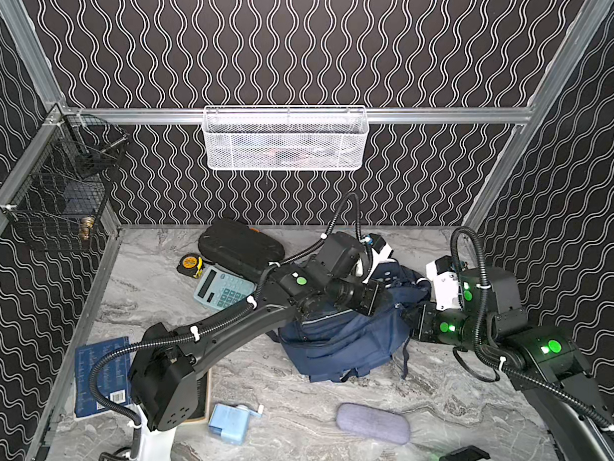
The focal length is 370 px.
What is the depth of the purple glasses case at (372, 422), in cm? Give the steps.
Opposite edges: (335, 412), (410, 432)
Actual size ≈ 16.6 cm
Size in the image = √((410 - 335)² + (432 - 412)²) = 78 px
Depth = focal length × actual size / size in the image = 370 × 16.6 / 78 = 78.7 cm
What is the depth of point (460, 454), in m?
0.687
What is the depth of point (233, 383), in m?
0.904
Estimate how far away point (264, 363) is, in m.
0.938
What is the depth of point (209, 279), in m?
1.055
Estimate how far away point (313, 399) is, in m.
0.878
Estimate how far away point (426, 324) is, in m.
0.607
